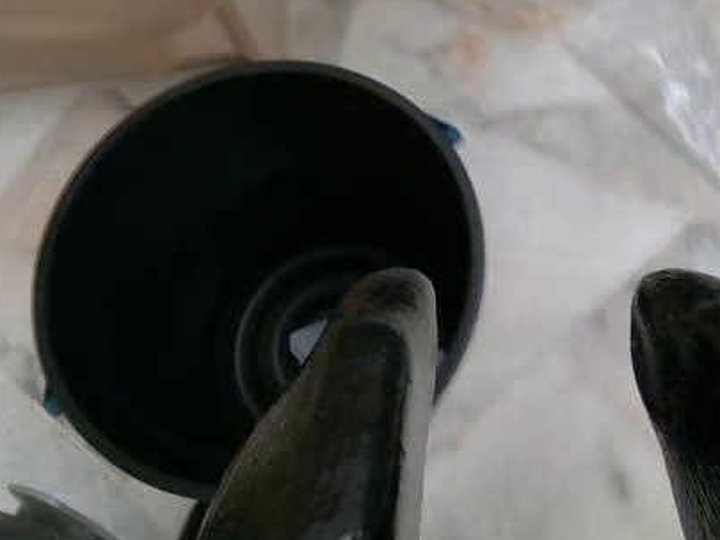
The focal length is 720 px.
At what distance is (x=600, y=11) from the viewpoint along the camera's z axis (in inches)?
30.08

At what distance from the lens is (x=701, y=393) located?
74mm

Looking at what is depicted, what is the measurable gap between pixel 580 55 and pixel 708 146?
16.6cm

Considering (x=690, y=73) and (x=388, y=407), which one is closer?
(x=388, y=407)

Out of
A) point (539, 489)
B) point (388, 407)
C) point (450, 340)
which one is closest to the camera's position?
point (388, 407)

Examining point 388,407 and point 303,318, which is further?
point 303,318

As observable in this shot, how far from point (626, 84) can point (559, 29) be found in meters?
0.099

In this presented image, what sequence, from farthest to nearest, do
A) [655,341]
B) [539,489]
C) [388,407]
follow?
[539,489]
[655,341]
[388,407]

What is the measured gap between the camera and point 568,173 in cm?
72.8

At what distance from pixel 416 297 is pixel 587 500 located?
636 millimetres

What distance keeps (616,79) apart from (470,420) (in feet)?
1.274

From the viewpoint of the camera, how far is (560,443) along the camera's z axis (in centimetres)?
66.7

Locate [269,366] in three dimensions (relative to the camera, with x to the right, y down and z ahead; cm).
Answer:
(-8.3, 8.7, 67.1)

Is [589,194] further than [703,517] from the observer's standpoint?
Yes

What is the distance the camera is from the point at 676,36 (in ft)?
2.428

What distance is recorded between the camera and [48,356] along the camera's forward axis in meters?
0.436

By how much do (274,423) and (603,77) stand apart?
2.499 feet

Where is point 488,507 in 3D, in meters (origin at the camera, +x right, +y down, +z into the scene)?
(0.117, 0.219, 0.667)

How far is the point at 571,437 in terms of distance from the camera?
0.666 metres

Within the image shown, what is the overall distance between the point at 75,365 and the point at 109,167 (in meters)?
0.137

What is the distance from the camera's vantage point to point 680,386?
81 mm

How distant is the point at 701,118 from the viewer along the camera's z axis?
2.343ft

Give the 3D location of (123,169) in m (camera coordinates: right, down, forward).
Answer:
(-0.163, -0.070, 0.514)
